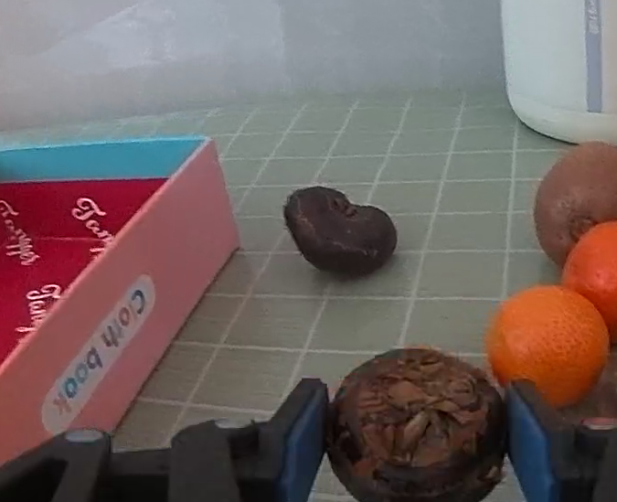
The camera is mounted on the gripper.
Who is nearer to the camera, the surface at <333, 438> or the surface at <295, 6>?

surface at <333, 438>

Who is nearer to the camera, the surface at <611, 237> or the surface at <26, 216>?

surface at <611, 237>

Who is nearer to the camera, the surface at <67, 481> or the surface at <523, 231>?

surface at <67, 481>

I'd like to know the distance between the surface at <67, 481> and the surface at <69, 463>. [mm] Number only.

5

